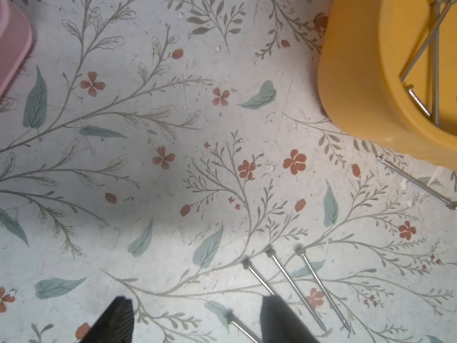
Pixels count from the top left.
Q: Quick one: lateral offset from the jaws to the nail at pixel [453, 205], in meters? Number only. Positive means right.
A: 0.198
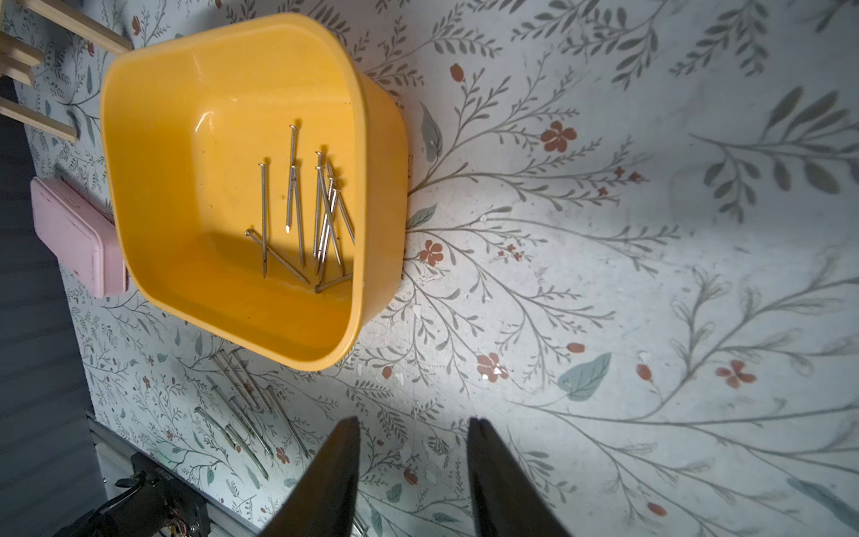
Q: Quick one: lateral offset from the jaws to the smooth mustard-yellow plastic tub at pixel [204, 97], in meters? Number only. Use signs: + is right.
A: -0.177
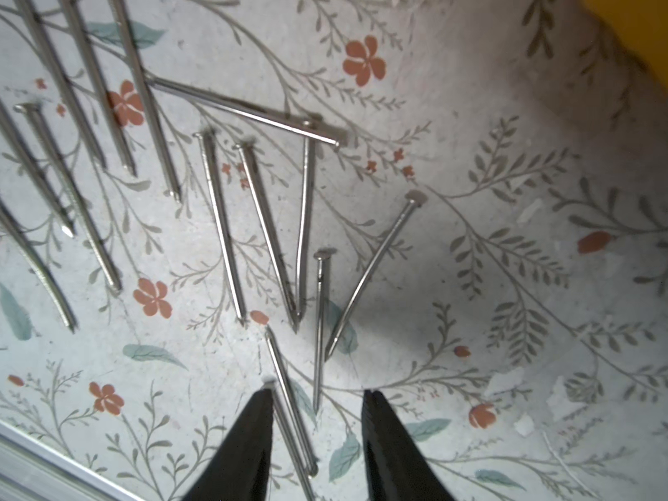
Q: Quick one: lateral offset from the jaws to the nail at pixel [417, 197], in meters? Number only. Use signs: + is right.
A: 0.035
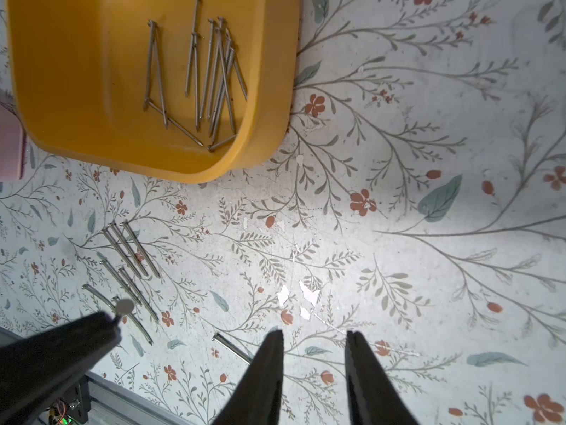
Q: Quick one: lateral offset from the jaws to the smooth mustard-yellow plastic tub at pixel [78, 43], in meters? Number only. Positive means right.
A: -0.228
